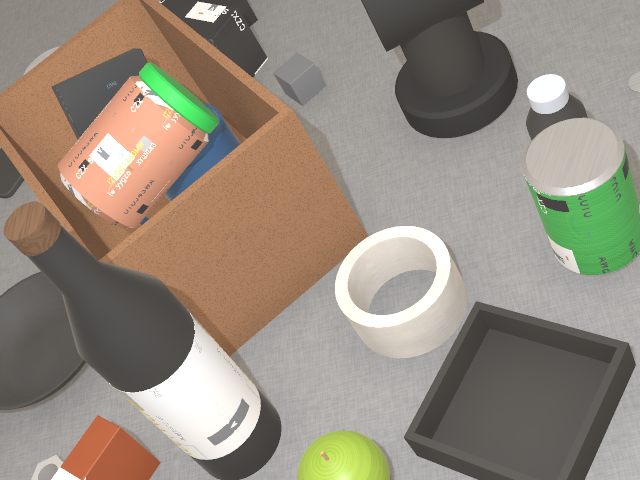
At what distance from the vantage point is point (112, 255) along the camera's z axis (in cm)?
77.8

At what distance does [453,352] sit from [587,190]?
15.8cm

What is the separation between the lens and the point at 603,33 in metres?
0.956

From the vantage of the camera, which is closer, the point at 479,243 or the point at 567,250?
the point at 567,250

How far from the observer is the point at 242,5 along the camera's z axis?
1.167 meters

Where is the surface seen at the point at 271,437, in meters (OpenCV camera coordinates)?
(-0.039, 0.158, 0.814)

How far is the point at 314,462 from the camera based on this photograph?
2.385 feet

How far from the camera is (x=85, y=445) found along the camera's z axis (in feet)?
2.671

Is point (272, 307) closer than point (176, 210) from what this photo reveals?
No

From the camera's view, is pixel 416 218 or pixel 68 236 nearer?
pixel 68 236

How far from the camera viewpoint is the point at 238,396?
77.1 cm

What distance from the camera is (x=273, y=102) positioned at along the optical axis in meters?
0.812

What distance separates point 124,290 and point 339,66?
48.2cm

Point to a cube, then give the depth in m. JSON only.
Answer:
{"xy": [299, 79], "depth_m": 1.043}

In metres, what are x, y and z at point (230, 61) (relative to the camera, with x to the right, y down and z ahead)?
(-0.076, -0.152, 0.868)

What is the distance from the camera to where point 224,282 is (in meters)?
0.851

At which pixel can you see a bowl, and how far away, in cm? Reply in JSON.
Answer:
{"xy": [34, 343], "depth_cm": 100.3}

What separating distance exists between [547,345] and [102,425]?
14.09 inches

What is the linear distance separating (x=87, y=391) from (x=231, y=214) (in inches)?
9.80
